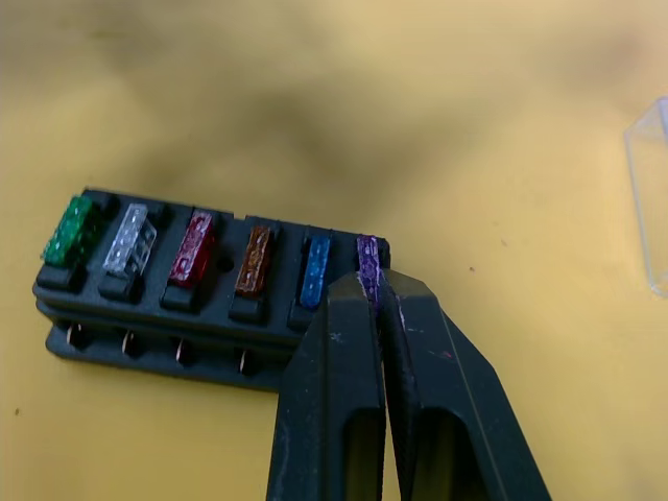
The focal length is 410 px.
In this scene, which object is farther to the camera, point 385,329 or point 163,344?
point 163,344

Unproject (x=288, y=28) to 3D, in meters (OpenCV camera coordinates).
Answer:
(-0.025, -0.117, 0.221)

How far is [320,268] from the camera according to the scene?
0.371ft

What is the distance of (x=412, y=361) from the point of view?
2.56 inches

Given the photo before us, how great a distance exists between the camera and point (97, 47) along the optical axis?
0.650 ft

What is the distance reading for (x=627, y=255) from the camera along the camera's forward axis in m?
0.173

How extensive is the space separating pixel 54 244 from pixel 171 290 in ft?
0.105

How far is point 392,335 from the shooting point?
7.2 cm

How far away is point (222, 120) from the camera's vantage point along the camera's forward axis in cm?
18.3

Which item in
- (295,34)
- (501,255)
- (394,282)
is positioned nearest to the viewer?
(394,282)

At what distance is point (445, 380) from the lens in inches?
2.48

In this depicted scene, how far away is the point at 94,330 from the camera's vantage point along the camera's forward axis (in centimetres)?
11.4

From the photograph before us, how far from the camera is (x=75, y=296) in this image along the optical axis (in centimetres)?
10.4

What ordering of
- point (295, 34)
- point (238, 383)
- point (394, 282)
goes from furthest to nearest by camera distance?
1. point (295, 34)
2. point (238, 383)
3. point (394, 282)

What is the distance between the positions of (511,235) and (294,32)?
0.153 metres

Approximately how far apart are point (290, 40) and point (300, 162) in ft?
0.269

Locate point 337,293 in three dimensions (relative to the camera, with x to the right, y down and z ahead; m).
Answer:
(0.001, 0.010, 0.085)

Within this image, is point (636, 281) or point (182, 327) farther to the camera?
point (636, 281)

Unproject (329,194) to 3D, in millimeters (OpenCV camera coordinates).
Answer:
(-2, -21, 171)

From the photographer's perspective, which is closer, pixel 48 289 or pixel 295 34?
pixel 48 289

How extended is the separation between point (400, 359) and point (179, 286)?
0.067 meters

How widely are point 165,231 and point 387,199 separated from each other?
0.091m

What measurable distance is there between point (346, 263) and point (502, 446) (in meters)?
0.070
